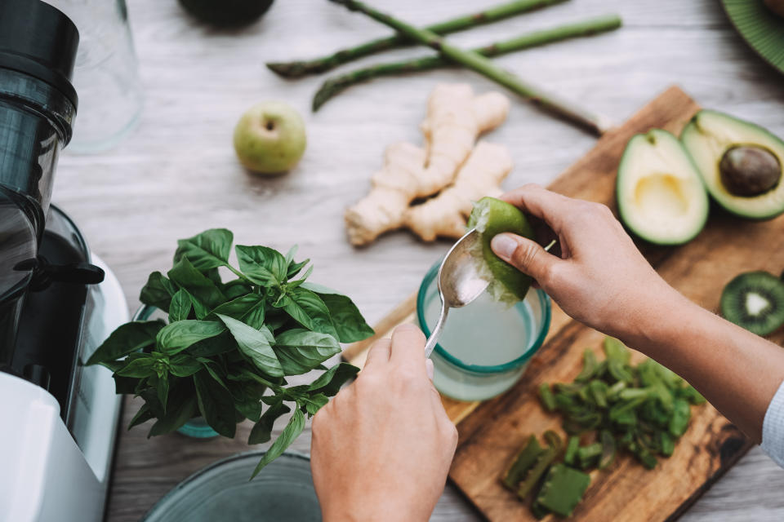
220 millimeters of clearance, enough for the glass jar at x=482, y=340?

Yes

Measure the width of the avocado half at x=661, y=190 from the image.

The span of the avocado half at x=661, y=190 from edge to edge is 65 millimeters.

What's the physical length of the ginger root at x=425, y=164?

The real-world length of the ginger root at x=425, y=164 comes to approximately 159 millimeters.

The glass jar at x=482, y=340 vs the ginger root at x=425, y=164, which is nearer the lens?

Looking at the glass jar at x=482, y=340 and the ginger root at x=425, y=164, what sits nearer the lens is the glass jar.

